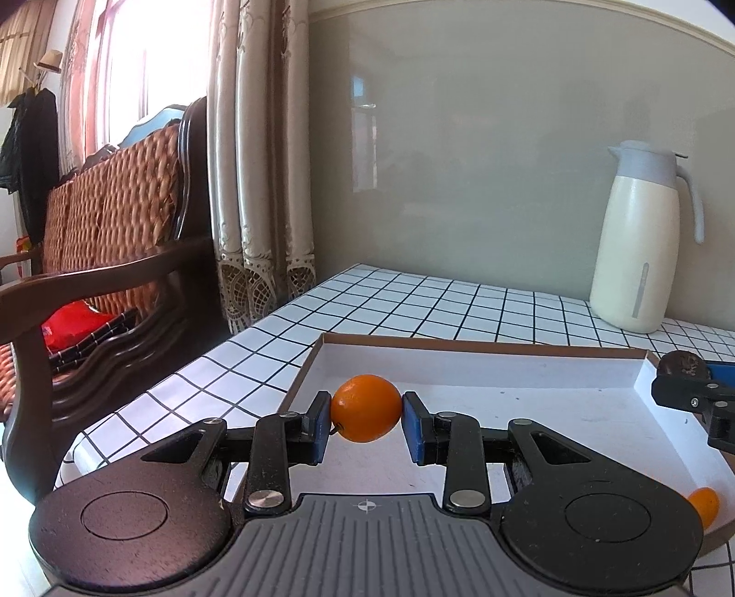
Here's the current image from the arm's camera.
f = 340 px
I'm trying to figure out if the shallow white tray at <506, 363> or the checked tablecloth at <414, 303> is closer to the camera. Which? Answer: The shallow white tray.
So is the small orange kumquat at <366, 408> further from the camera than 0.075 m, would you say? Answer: Yes.
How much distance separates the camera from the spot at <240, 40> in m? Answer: ~0.444 m.
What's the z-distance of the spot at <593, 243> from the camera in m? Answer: ~0.475 m.
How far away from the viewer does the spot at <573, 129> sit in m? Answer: ~0.423 m.
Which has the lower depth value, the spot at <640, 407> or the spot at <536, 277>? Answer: The spot at <640, 407>.
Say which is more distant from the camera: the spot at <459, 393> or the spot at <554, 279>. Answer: The spot at <554, 279>.
